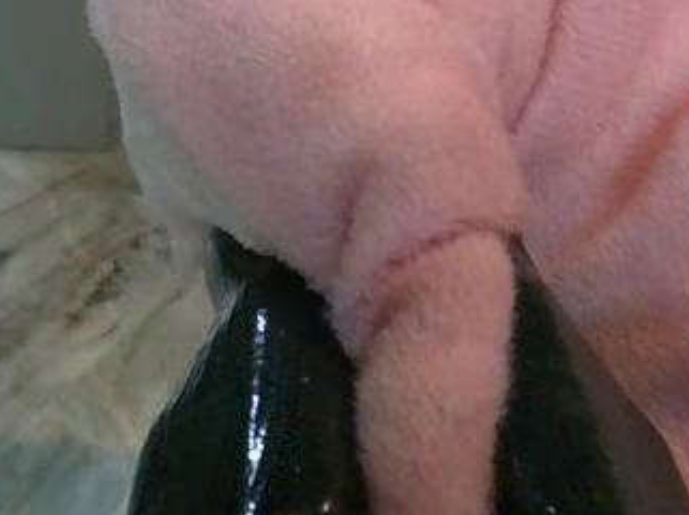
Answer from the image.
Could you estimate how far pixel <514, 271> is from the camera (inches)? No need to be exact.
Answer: The depth is 3 inches.
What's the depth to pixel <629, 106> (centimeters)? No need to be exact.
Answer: Its depth is about 10 centimeters.
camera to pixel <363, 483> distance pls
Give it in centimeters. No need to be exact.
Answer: That's 6 centimeters.
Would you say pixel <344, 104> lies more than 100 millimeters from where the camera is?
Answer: No.
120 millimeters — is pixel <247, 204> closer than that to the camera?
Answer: Yes.
